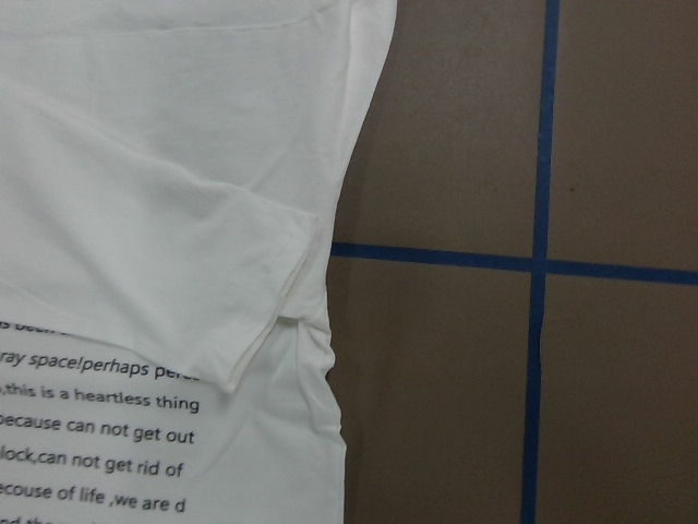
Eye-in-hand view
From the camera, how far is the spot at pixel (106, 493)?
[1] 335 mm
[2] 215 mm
[1] 335 mm

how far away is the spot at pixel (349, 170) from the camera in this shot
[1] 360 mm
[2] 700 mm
[1] 360 mm

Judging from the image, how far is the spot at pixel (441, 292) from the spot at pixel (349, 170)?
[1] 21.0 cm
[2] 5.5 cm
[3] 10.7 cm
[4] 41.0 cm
[3] 10.7 cm

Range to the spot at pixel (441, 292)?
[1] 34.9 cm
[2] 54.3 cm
[1] 34.9 cm

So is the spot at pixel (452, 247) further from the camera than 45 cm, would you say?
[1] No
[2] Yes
[1] No

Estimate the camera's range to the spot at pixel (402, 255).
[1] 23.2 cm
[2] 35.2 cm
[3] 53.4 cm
[2] 35.2 cm

